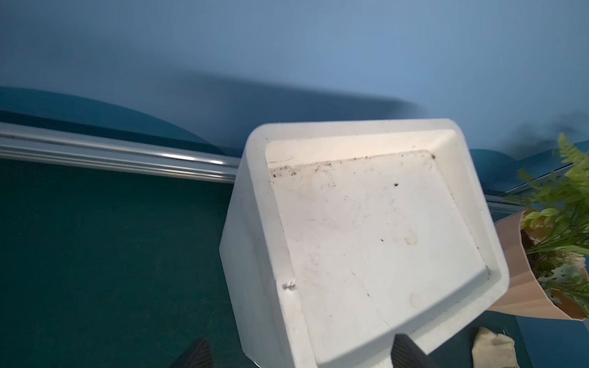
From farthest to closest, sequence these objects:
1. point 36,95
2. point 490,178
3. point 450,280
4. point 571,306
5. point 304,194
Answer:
1. point 490,178
2. point 571,306
3. point 36,95
4. point 450,280
5. point 304,194

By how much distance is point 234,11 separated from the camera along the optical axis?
23.5 cm

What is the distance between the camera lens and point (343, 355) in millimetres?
163

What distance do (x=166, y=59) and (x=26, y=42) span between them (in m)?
0.126

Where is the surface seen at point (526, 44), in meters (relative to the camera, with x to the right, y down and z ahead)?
(0.274, -0.153, 0.275)

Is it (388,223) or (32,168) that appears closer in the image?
(388,223)

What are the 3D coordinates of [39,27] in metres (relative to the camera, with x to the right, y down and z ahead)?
(-0.239, -0.138, 0.240)

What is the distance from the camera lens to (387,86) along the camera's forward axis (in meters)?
0.326

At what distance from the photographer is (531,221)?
0.452 meters

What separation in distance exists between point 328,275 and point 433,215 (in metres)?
0.151

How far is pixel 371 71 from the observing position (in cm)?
30.3

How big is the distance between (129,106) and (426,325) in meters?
0.423

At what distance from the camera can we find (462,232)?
0.863 feet

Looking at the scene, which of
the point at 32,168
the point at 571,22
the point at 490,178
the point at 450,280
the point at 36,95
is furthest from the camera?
the point at 490,178

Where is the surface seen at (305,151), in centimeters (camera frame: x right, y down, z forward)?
(1.0, -2.5, 20.3)

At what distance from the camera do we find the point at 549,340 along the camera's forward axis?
0.506 meters

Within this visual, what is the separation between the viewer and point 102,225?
35.2cm

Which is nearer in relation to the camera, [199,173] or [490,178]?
[199,173]

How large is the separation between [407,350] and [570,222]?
57.7 cm

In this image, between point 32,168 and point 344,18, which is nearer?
point 344,18

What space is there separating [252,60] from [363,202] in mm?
198

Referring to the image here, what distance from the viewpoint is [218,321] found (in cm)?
35.0

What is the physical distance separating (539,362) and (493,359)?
164 mm
